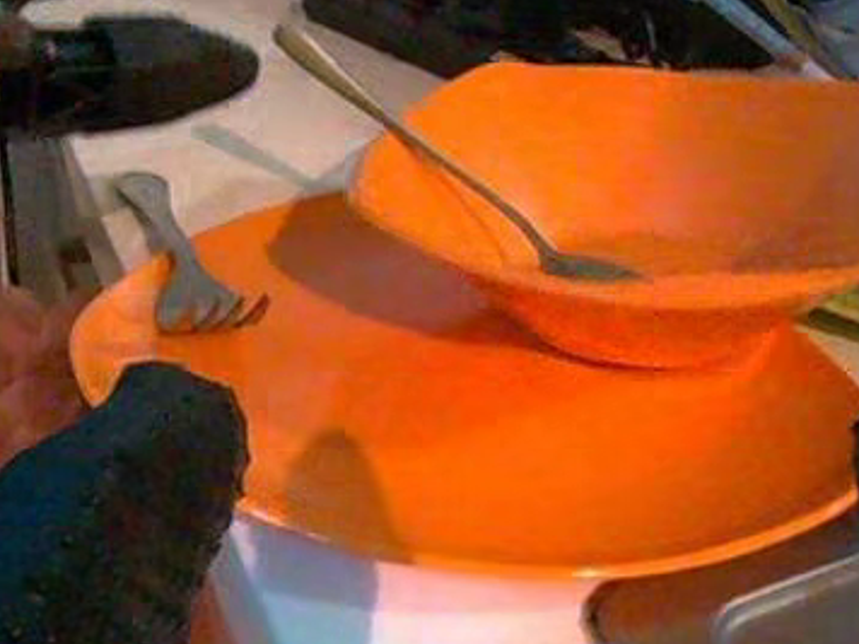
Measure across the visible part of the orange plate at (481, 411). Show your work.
Real span: about 20.8 cm
Opposite edges: (97, 302), (835, 513)
Span in pixels = sqrt((835 - 97)^2 + (513 - 302)^2) = 768 px
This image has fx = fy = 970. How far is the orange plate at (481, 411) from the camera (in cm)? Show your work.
Depth = focal length * real span / span in pixels = 970 * 20.8 / 768 = 26.3 cm
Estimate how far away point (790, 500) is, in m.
0.244
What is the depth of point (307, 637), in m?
0.212
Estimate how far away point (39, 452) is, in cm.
7.8
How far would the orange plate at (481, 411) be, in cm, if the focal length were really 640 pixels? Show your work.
Depth = focal length * real span / span in pixels = 640 * 20.8 / 768 = 17.3 cm
